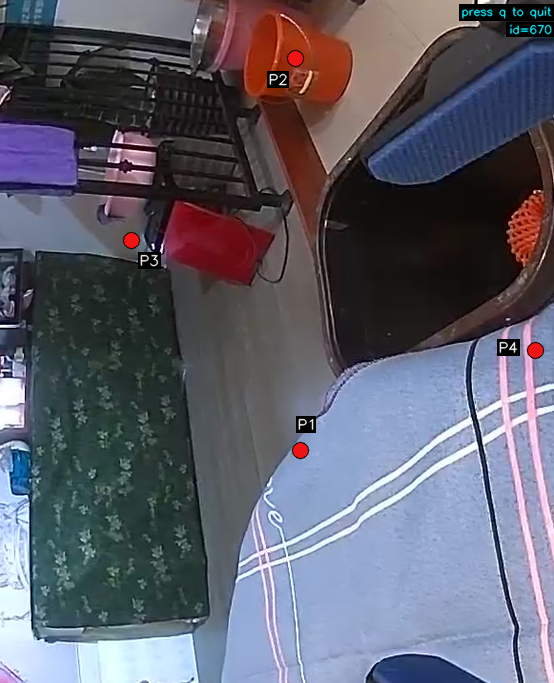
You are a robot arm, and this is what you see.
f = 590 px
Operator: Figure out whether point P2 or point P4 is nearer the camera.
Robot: point P4
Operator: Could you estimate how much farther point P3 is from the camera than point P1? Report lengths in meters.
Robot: ~2.62 m
